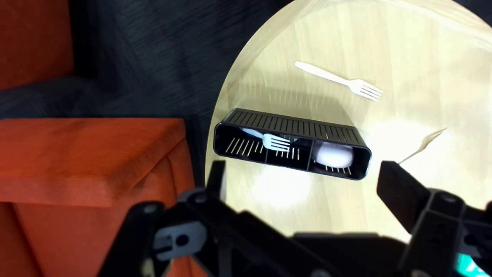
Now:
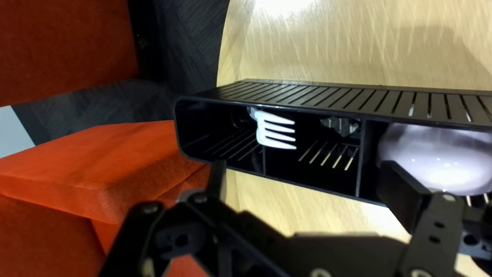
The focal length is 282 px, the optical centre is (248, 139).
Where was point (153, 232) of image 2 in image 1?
on the gripper
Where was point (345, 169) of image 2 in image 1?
[297, 159]
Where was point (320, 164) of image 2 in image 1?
[286, 157]
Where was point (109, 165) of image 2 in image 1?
[88, 161]
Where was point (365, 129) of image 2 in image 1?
[313, 144]
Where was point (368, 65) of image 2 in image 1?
[304, 109]
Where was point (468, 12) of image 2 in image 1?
[343, 95]
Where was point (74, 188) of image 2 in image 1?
[66, 181]
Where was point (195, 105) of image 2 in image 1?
[224, 126]
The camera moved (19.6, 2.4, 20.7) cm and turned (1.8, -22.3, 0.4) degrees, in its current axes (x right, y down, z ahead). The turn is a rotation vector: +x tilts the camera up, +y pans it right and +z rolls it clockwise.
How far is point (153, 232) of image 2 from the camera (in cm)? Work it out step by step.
In image 1: it moves with the camera, so can't triangulate
Depth by eye ≈ 9.5 cm
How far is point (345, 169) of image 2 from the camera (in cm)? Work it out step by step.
In image 1: (297, 159)
Lens distortion: small
With the camera's turn undone = (297, 159) rotated by (-1.8, 22.3, -0.4) degrees = (426, 171)
Disparity in x = 426 − 345 = 81 px
Pixels from centre = 426 − 248 = 178 px
Depth = (focal length × move right − pixels from centre × move ahead) ÷ disparity = (282 × 19.6 − 178 × 20.7) ÷ 81 = (5527.2 − 3684.6) ÷ 81 = 1842.6 ÷ 81 = 22.7 cm
